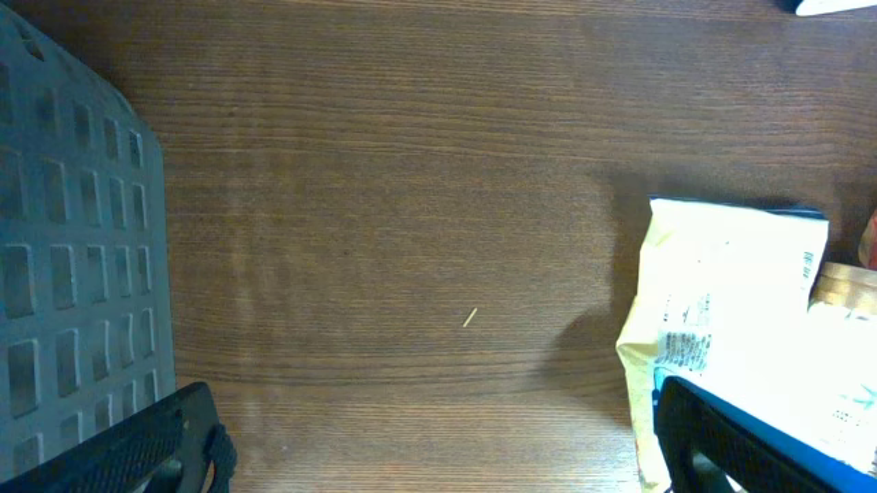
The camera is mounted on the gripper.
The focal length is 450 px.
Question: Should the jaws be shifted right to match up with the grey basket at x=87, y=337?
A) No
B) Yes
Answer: A

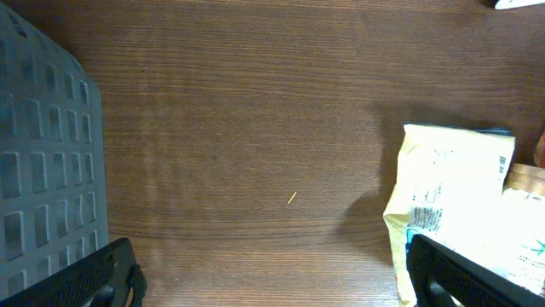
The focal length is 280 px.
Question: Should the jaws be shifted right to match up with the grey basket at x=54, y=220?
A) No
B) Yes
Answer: A

